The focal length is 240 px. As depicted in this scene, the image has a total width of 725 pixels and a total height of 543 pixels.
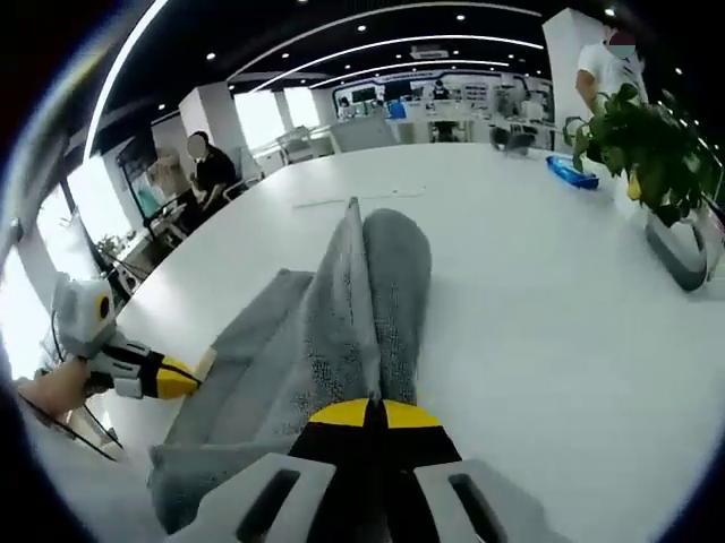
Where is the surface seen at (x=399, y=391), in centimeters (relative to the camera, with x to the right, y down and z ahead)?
(1.5, 5.4, 10.9)

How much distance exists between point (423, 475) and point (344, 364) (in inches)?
2.87

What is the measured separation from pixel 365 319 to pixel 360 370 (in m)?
0.028

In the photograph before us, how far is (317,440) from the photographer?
0.218 feet

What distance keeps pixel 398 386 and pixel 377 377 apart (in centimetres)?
1.2

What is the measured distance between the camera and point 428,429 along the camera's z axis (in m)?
0.075

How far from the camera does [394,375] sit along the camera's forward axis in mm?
114

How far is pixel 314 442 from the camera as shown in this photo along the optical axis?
65 mm

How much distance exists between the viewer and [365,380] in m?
0.110

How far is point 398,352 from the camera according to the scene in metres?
0.121

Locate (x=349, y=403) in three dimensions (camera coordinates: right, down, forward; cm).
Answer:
(-0.9, 5.2, 9.4)

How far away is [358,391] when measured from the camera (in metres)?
0.108

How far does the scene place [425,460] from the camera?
0.187ft

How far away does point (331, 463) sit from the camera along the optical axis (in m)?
0.056

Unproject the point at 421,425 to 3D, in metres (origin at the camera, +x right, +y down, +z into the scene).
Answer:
(0.020, 0.054, 0.077)
